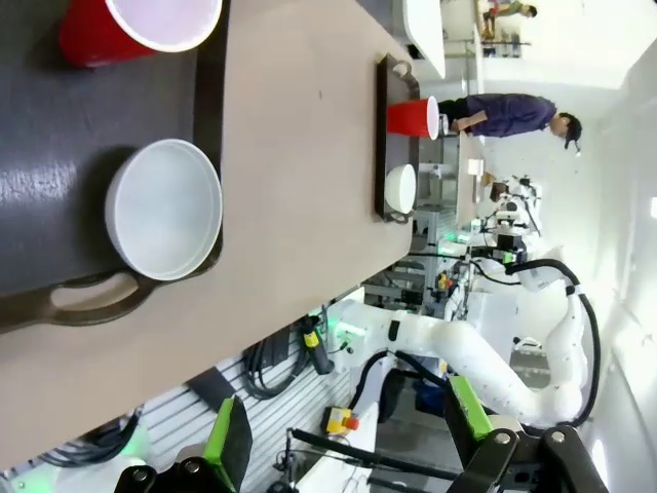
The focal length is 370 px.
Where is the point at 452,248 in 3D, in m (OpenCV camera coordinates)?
(0.800, -0.040, 2.169)

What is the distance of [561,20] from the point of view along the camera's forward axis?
274.3 cm

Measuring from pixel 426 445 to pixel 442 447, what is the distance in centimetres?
15.7

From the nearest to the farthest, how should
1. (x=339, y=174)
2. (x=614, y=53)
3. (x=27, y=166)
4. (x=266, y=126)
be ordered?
(x=27, y=166), (x=266, y=126), (x=339, y=174), (x=614, y=53)

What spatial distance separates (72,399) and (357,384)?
110.8cm

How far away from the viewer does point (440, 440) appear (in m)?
3.071

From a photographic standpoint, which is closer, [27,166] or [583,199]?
[27,166]

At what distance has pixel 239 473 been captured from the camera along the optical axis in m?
0.099

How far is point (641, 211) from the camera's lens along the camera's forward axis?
2.465 meters

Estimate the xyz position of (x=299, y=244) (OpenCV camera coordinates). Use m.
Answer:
(-0.034, -0.015, 0.600)

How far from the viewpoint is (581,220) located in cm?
323.3

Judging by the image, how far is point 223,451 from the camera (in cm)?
9.4

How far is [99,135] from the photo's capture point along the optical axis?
267 millimetres

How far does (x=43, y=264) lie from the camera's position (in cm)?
23.9

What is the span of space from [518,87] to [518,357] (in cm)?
276.2

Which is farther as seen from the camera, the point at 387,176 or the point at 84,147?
the point at 387,176

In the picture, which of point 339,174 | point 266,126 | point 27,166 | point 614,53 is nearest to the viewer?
point 27,166

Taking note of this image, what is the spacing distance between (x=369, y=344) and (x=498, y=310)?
137.8 centimetres

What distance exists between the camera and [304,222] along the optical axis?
60.2 cm

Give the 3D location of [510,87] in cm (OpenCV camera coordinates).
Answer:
(192.8, -168.8, 317.6)

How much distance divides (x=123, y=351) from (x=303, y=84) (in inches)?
17.82

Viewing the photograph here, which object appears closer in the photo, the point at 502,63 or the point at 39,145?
the point at 39,145

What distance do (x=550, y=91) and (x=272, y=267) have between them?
3855mm
